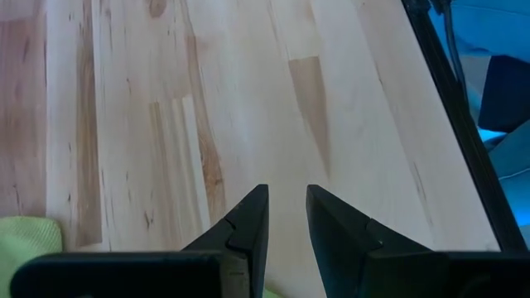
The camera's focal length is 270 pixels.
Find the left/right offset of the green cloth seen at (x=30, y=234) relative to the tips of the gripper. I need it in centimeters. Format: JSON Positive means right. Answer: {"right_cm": -18.6}
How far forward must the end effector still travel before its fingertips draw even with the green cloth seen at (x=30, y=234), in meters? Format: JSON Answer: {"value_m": 0.067}
